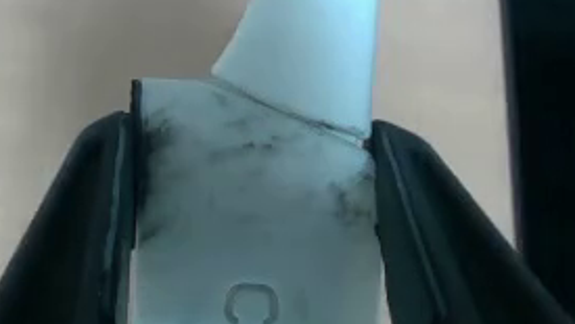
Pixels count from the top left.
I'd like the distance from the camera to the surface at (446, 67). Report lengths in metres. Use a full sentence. Seen from the camera, the surface at (446, 67) lies at a depth of 0.307 m.
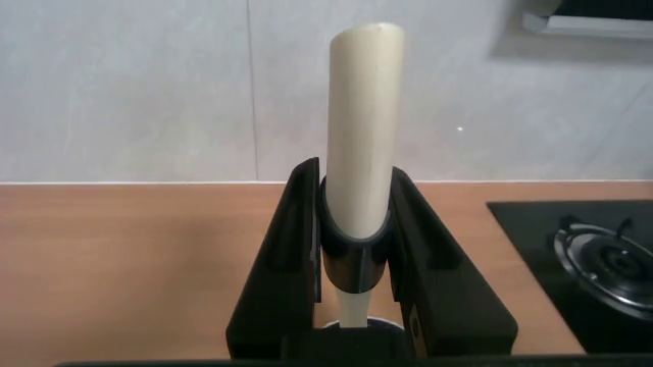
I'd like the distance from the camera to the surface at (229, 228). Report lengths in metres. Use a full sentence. Seen from the camera, the surface at (229, 228) lies at a depth of 0.600 m.
